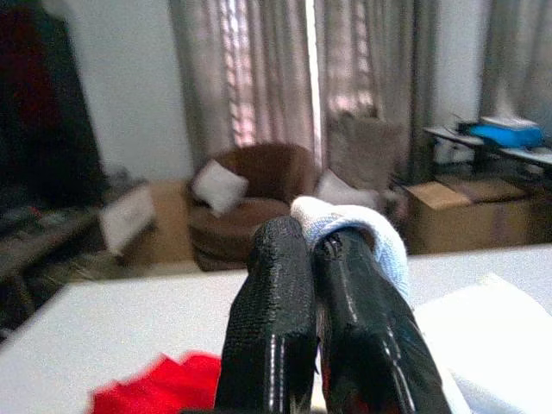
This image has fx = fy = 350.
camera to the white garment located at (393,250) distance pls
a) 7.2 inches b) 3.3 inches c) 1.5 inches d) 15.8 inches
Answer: b) 3.3 inches
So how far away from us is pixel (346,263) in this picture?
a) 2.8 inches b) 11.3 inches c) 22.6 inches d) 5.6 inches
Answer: a) 2.8 inches
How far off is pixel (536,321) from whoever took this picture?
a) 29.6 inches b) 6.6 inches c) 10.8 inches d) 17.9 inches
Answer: d) 17.9 inches
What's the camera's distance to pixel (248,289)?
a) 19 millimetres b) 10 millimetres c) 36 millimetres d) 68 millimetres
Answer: d) 68 millimetres
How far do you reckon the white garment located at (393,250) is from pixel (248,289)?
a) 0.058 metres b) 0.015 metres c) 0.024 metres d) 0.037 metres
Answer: d) 0.037 metres
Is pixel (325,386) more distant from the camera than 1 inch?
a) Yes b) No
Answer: a) Yes
